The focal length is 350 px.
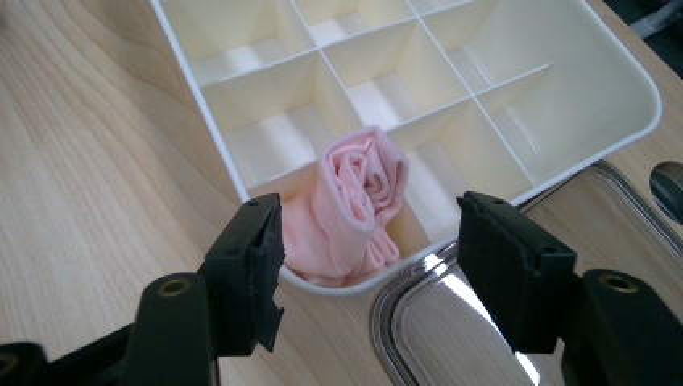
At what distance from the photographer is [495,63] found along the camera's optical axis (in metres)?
0.238

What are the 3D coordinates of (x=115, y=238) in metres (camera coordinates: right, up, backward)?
(-0.120, -0.025, -0.186)

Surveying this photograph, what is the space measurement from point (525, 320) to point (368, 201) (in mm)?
86

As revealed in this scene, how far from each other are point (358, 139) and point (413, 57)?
0.308 ft

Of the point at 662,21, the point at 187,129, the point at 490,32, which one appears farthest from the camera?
the point at 662,21

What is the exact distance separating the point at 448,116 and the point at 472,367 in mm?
139

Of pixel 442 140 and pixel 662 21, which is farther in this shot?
pixel 662 21

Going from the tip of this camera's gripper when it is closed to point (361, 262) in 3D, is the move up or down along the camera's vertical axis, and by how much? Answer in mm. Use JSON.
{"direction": "down", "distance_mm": 25}

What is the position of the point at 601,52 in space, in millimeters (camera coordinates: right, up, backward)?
(131, 71, -175)

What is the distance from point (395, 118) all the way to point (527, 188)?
9.4 centimetres

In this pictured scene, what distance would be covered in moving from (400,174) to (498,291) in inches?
3.26

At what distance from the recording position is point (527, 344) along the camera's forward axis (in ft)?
0.238

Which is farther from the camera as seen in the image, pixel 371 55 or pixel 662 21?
pixel 662 21

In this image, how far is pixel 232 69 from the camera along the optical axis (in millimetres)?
230

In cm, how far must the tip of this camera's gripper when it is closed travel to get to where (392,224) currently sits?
7.0

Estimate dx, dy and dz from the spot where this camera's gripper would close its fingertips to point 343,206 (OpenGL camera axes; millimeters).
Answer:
(-8, 1, -34)

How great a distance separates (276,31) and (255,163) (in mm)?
95

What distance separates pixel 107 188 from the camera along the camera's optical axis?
19.3 cm

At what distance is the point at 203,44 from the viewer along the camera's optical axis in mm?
220

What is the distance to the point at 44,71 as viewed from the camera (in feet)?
0.693

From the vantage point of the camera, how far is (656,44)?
1.226 metres

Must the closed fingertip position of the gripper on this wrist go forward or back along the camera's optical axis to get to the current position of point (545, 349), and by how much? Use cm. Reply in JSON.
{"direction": "back", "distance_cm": 4.0}

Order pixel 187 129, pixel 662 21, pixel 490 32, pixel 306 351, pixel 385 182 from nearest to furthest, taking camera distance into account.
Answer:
pixel 385 182
pixel 306 351
pixel 187 129
pixel 490 32
pixel 662 21

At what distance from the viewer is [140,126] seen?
20.8cm

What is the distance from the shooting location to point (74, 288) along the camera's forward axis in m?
0.175

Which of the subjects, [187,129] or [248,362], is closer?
[248,362]

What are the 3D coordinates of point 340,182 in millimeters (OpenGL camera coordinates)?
(0, 4, -152)
